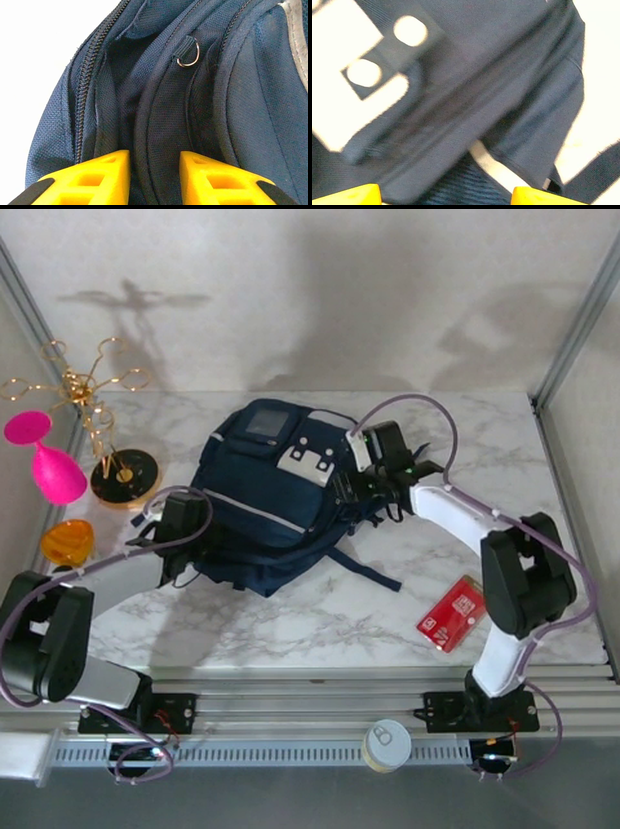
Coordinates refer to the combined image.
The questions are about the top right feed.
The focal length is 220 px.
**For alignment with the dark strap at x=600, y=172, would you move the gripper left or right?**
The dark strap at x=600, y=172? right.

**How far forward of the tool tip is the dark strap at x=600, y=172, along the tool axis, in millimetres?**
Something like 86 millimetres.

